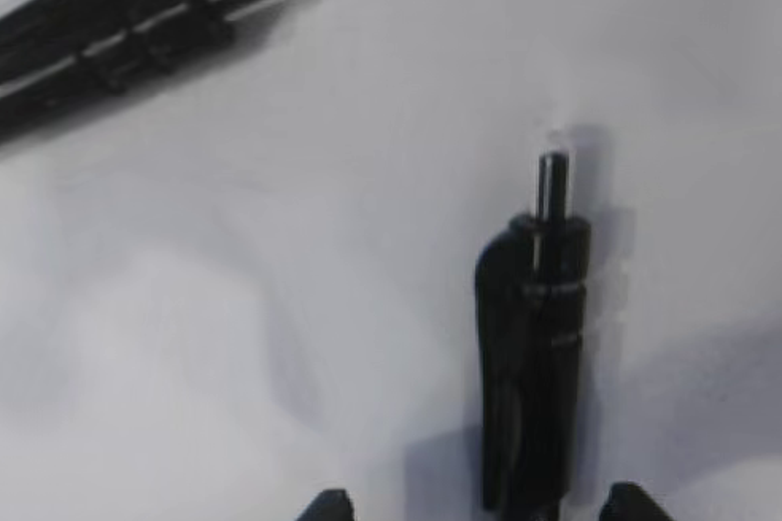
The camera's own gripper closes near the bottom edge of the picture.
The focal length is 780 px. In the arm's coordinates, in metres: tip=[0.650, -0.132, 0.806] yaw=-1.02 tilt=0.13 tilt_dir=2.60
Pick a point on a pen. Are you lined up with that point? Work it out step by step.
Pen: at (530, 274)
Spot straight below the gripper: (472, 494)
Gap right in the image ≈ 0.007 m
Gap up in the image ≈ 0.039 m
Image right, in the arm's axes = (cos(yaw), sin(yaw)) = (cos(-1.02), sin(-1.02)) = (0.523, -0.852)
Image up, in the arm's axes = (-sin(yaw), cos(yaw)) = (0.852, 0.523)
Move = gap right * image right + gap up * image up = 0.007 * (0.523, -0.852) + 0.039 * (0.852, 0.523) = (0.037, 0.014) m
New position = tip + move = (0.650, -0.132) + (0.037, 0.014) = (0.687, -0.118) m
Distance to move = sqrt(0.037^2 + 0.014^2) = 0.040 m
Lined up (within 0.02 m)? 0.040 >= 0.02, so no
